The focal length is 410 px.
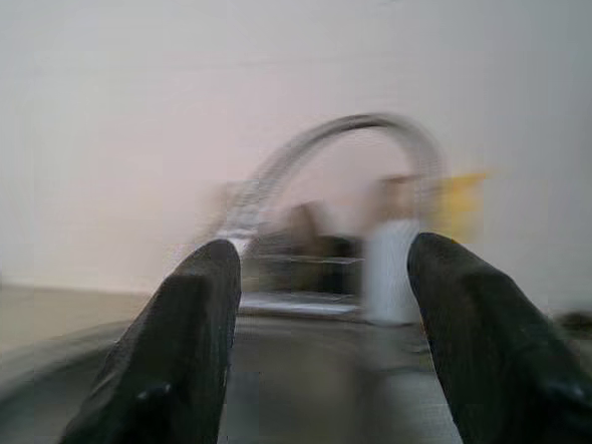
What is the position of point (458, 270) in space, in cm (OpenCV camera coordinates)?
(3.2, 0.9, 8.0)

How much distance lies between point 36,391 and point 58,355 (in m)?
0.039

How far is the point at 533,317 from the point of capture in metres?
0.063

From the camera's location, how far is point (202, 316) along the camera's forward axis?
0.212 feet

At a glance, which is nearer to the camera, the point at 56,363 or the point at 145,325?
the point at 145,325

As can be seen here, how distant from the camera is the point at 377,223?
19.89 inches

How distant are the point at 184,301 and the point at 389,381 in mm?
354

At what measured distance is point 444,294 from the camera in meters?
0.082

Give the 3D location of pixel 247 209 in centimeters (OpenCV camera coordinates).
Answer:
(-4.2, -1.0, 35.0)

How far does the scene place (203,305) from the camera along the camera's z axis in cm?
6.7

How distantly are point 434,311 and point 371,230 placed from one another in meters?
0.432

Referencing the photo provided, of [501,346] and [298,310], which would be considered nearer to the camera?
[501,346]

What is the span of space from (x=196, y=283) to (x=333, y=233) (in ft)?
1.576

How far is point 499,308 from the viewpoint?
66 mm

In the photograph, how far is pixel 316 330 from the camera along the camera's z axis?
47.7cm

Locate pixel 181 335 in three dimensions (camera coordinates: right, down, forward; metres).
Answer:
(-0.017, 0.017, 0.060)

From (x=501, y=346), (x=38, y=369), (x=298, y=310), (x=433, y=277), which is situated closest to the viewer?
(x=501, y=346)

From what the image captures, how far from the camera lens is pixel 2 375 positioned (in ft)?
1.215

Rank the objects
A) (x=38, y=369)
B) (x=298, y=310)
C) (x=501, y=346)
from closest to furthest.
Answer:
(x=501, y=346), (x=38, y=369), (x=298, y=310)

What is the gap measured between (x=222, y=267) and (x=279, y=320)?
0.432 m

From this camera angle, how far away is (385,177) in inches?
20.74

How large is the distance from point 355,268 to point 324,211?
0.093 meters
